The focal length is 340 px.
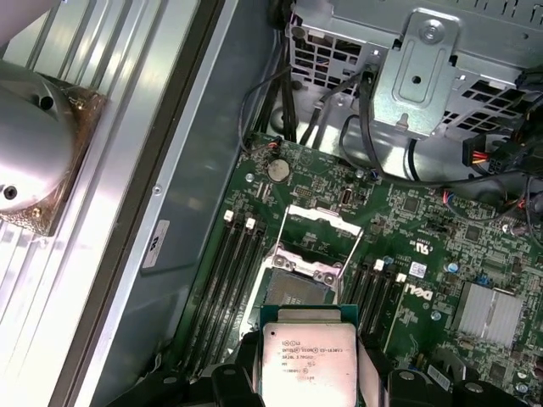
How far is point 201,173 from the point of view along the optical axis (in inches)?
9.27

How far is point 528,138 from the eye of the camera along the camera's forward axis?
220 mm

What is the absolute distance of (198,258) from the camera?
301 mm

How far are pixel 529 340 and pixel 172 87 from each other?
34.0 centimetres

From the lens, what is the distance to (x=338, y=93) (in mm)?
321

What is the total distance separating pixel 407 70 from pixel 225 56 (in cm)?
12.4

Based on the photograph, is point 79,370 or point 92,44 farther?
point 92,44

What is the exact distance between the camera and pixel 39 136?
303 mm

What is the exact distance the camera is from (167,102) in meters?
0.167

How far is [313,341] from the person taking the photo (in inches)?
5.74

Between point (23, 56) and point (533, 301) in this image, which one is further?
point (23, 56)

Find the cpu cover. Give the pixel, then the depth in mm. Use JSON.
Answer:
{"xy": [319, 239], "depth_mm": 303}

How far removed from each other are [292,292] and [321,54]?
202mm

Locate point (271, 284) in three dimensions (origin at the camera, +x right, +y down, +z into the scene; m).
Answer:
(0.001, 0.066, 0.300)

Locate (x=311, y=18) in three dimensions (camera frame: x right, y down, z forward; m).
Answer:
(0.030, -0.138, 0.241)

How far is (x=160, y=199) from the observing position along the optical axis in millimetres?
163

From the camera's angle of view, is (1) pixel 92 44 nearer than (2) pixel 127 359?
No

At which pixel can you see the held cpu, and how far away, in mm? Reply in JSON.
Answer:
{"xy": [308, 359], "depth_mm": 144}

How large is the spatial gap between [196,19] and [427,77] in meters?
0.156
